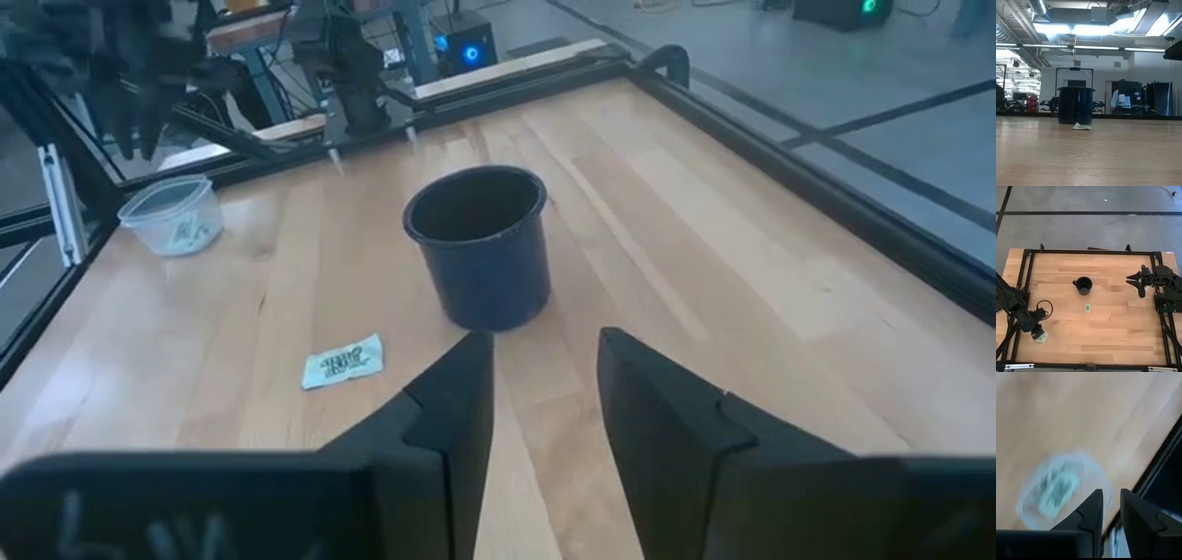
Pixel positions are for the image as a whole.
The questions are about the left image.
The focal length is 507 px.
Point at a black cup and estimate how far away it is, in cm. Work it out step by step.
Position in the image: (484, 246)
Edge pixels: (421, 251), (544, 247)
Size in the image = sqrt((544 - 421)^2 + (251 - 247)^2) = 123 px
Real size: about 8.5 cm
Distance from the camera = focal length * real size / size in the image = 507 * 8.5 / 123 = 35.0 cm
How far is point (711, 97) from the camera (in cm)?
264.2
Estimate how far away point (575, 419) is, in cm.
30.8
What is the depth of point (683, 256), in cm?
40.3
